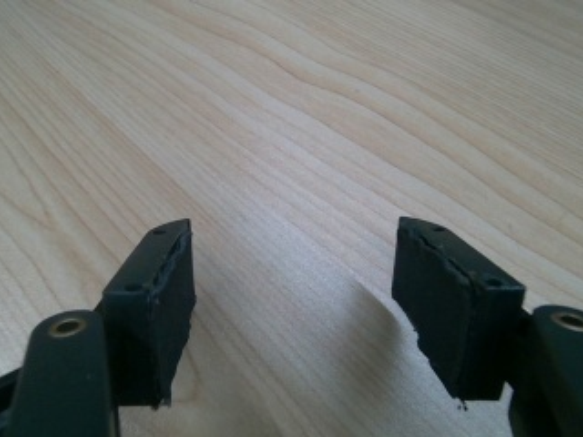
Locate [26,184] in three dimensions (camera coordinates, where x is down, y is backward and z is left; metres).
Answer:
(-0.011, -0.120, 0.085)

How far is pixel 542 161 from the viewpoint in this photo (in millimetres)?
153

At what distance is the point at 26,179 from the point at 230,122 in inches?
2.79

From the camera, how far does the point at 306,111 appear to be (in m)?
0.15

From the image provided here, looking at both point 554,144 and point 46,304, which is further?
point 554,144

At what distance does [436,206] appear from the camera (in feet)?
0.45

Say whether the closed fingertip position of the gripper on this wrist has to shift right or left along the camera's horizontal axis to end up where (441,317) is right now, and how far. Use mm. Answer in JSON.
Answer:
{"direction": "right", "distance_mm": 28}

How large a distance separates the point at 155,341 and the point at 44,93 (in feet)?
0.41

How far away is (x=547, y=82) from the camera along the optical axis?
179 mm

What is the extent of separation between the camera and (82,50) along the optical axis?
157 mm

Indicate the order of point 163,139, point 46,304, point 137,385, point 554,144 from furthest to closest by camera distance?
point 554,144 > point 163,139 > point 46,304 > point 137,385

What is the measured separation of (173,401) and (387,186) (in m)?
0.09

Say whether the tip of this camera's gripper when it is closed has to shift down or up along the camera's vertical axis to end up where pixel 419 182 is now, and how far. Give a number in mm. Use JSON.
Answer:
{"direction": "up", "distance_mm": 19}

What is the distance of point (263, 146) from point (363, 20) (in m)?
0.10

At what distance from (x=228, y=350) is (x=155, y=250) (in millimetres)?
40

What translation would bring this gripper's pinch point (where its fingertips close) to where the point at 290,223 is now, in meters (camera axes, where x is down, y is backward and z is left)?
(-0.005, -0.012, 0.001)

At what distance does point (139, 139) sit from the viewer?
0.443 feet

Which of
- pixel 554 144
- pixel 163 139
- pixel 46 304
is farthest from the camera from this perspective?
pixel 554 144

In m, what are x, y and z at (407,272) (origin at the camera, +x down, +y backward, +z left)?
(0.012, -0.089, -0.025)

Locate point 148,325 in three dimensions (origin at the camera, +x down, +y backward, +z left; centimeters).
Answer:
(1.7, -6.2, 2.3)

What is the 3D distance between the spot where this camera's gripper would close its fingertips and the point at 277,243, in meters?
0.009

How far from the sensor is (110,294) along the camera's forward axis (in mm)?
60

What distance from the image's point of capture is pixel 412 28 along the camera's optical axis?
0.19 m

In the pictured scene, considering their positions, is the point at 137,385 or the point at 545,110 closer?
the point at 137,385

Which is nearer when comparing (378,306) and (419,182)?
(378,306)

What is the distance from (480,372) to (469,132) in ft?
0.36

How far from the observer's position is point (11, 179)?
12.0 centimetres
